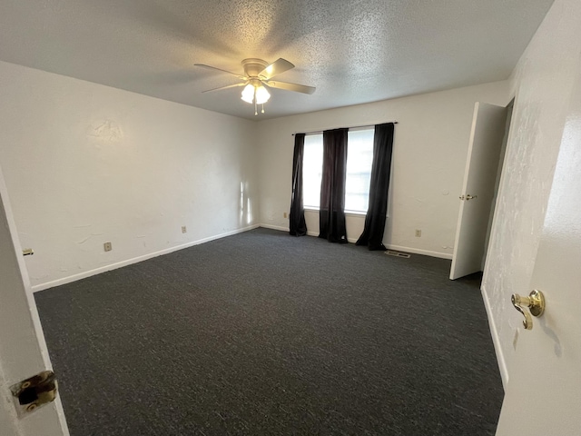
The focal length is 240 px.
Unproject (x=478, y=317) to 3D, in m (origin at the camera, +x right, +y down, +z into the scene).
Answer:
(1.61, 0.85, 2.08)

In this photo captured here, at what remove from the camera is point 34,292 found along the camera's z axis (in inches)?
100

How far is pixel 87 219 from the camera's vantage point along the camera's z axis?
9.36 ft

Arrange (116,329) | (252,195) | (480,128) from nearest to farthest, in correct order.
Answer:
(116,329), (480,128), (252,195)

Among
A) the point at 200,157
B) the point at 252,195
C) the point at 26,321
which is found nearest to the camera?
the point at 26,321

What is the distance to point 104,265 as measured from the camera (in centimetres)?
304

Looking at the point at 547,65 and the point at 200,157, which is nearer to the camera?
the point at 547,65

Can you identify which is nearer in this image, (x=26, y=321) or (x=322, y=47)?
(x=26, y=321)

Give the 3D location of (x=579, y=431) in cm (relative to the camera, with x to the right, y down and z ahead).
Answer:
(53, 39, 45)

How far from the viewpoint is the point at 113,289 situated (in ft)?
8.45

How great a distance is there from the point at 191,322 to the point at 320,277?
1.44m

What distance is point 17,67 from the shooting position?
2.27m

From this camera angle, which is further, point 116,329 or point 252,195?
point 252,195

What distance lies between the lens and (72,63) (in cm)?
225

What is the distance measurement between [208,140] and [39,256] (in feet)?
8.52

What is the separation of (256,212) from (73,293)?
328cm

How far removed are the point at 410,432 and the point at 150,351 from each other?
5.46ft

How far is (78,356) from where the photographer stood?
1.67 meters

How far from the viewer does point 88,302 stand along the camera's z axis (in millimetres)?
2312

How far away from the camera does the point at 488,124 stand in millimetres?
2500

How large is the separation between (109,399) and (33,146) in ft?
8.26

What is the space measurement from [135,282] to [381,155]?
3.63m

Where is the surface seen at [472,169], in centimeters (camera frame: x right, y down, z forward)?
(189, -50, 253)
